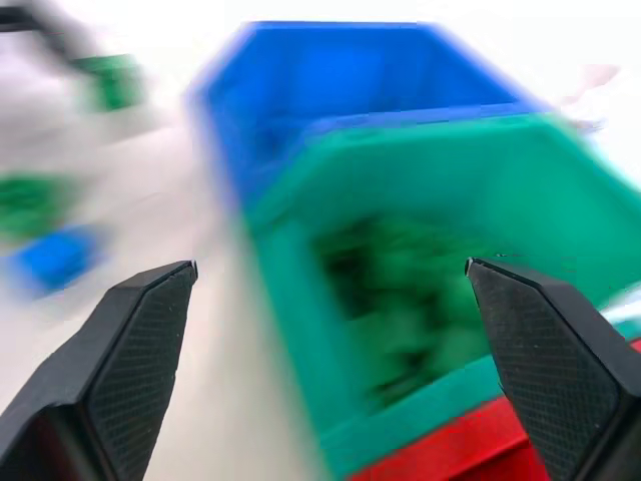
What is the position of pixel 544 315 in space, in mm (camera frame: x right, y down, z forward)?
(41, 13, 70)

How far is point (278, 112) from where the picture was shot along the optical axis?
0.970 ft

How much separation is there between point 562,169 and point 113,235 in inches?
9.92

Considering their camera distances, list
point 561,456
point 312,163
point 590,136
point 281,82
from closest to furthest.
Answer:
point 561,456 < point 312,163 < point 281,82 < point 590,136

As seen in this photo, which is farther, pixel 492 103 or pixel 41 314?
pixel 492 103

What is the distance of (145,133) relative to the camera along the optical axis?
0.280 meters

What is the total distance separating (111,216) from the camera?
0.230 m

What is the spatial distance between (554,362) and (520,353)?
0.011 meters

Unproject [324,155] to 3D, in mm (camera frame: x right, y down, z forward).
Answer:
(4, -37, 174)

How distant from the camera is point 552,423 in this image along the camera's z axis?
2.68 inches

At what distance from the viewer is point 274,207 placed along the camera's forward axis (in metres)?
0.188

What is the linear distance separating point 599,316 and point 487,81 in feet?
0.762

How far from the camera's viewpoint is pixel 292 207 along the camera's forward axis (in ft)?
0.619

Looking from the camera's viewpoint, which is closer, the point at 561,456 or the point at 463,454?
the point at 561,456

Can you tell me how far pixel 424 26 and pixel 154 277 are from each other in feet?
0.968

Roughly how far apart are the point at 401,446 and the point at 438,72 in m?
0.273

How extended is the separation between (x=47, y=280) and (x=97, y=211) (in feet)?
0.181

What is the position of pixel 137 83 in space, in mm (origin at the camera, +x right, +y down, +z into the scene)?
(-144, -126, 317)

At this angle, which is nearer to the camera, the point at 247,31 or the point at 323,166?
the point at 323,166

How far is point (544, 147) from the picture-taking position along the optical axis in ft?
0.727

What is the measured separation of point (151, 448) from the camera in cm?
7.3

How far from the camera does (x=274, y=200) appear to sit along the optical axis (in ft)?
0.616

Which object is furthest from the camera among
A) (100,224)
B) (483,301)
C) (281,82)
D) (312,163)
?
(281,82)
